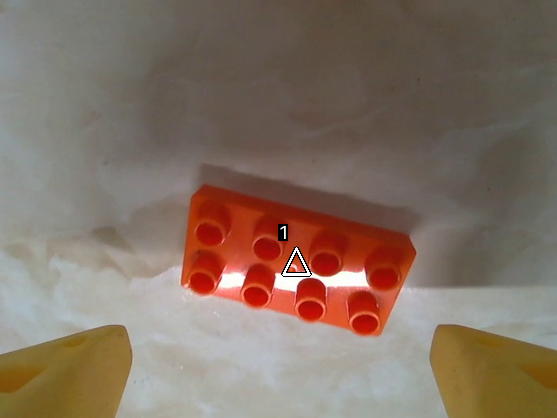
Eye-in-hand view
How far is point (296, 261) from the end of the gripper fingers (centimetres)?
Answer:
It's 2 centimetres.
